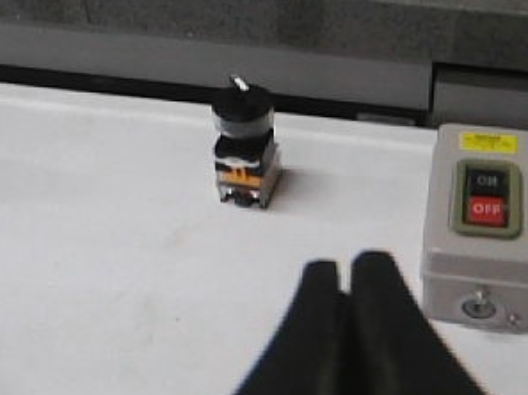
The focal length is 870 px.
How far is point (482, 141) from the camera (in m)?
0.47
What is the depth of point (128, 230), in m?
0.49
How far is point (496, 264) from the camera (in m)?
0.41
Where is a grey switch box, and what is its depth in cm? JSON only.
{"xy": [482, 239], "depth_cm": 41.7}
